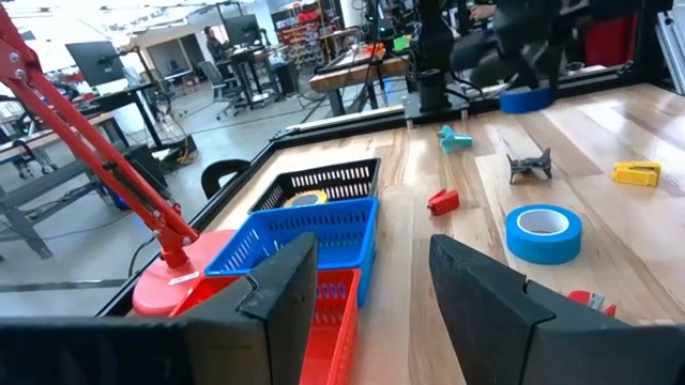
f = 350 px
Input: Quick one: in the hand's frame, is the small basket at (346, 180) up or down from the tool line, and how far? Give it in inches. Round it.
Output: down: 4
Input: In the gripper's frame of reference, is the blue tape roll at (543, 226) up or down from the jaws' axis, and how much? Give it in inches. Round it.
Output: down: 3
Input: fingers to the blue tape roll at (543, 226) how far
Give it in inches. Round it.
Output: 11
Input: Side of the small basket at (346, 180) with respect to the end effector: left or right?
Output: left
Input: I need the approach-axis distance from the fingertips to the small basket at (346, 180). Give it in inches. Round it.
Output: 15
